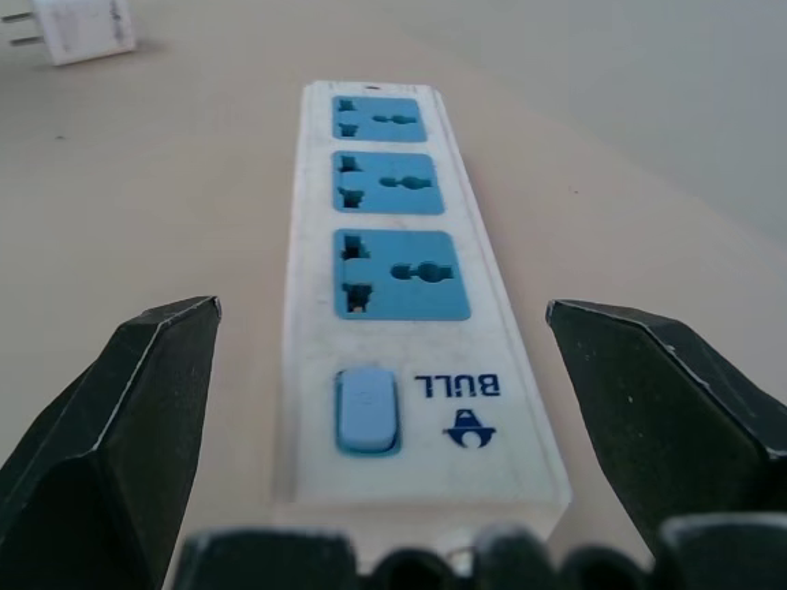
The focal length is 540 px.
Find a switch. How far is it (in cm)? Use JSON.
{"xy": [366, 388], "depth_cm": 10.6}
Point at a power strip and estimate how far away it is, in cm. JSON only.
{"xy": [418, 436], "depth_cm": 10.1}
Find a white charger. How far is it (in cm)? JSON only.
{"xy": [81, 15], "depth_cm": 27.1}
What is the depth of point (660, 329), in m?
0.075
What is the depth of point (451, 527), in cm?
9.3
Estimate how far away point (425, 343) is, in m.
0.118
